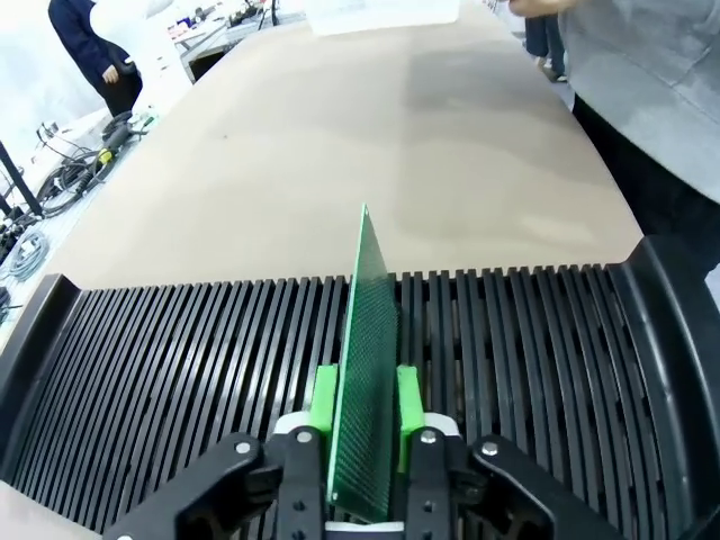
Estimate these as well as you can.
the rack at 170,372 distance to camera = 22.2 centimeters
camera-to-upright PCB distance = 15.1 centimeters
depth at the point at 536,48 = 225.6 centimeters
